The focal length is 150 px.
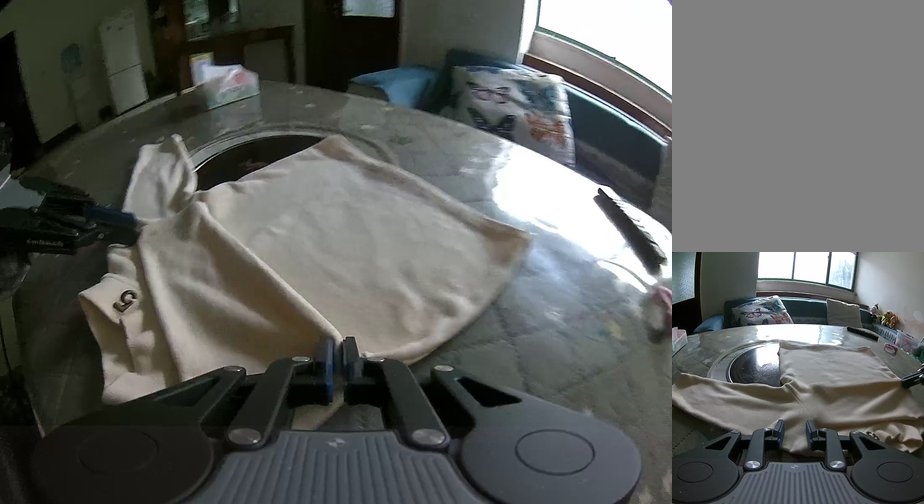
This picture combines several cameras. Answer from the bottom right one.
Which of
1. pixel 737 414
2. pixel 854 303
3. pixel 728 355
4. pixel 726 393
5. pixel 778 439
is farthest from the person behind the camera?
pixel 854 303

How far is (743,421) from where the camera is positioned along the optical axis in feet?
0.570

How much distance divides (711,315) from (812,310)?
1.382 metres

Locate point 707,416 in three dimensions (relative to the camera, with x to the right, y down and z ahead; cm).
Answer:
(-12.4, 5.0, 16.3)

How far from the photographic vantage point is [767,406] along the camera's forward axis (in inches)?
7.79

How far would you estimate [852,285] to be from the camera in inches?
98.74

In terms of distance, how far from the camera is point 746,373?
0.276 metres

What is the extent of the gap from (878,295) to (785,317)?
1.854 m

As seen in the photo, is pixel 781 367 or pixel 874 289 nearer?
pixel 781 367

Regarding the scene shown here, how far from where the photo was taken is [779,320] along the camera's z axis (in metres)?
1.484

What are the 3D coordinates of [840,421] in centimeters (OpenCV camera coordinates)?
(5.3, 5.3, 16.8)

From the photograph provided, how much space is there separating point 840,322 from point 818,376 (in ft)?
6.178

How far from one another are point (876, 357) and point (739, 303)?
1702 mm

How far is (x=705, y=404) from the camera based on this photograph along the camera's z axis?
0.602ft

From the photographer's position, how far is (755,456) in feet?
0.211

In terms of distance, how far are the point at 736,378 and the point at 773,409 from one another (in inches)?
4.54

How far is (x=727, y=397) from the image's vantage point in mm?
204

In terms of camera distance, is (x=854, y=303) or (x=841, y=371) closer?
(x=841, y=371)

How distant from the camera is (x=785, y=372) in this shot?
27.4 centimetres

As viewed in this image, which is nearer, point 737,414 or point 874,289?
point 737,414

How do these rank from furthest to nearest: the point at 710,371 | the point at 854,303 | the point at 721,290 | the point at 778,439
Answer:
the point at 854,303 > the point at 721,290 > the point at 710,371 > the point at 778,439

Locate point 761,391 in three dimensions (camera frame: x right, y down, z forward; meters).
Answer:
(-0.057, 0.021, 0.219)

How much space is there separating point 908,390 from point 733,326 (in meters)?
1.636
